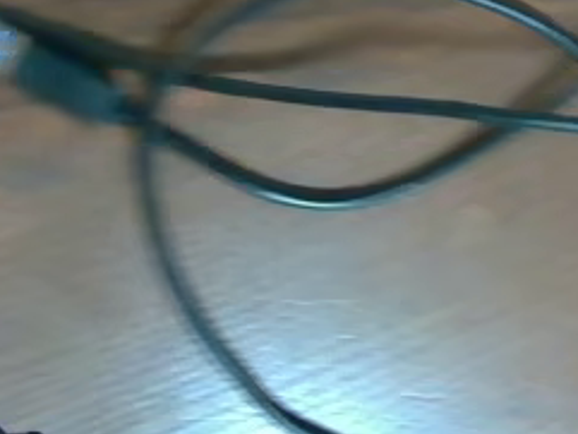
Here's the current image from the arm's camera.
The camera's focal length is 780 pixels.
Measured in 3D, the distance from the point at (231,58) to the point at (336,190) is 5 centimetres.
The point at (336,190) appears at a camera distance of 24 centimetres.
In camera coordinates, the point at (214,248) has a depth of 24 centimetres.
